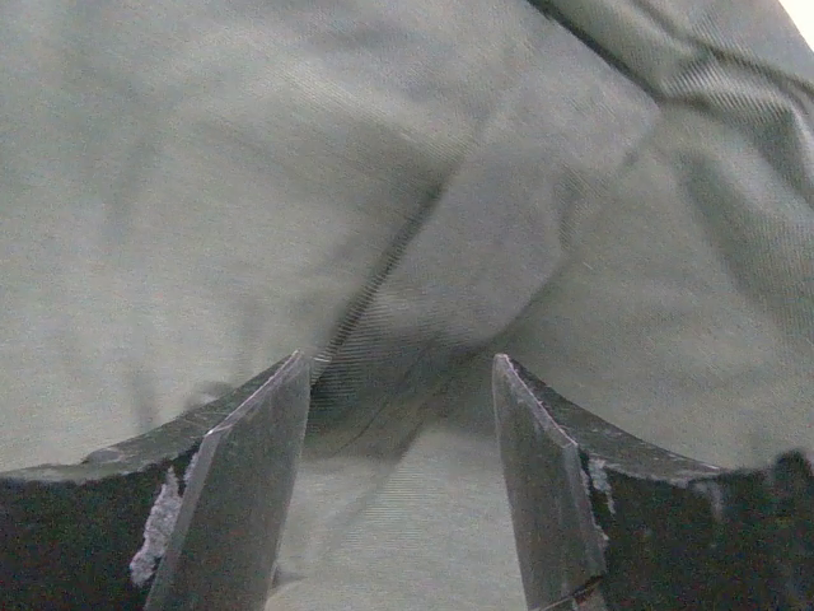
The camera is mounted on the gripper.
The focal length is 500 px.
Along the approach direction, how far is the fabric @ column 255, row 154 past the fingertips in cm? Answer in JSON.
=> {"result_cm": 5.4}
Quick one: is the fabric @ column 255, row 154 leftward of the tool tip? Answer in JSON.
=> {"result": true}
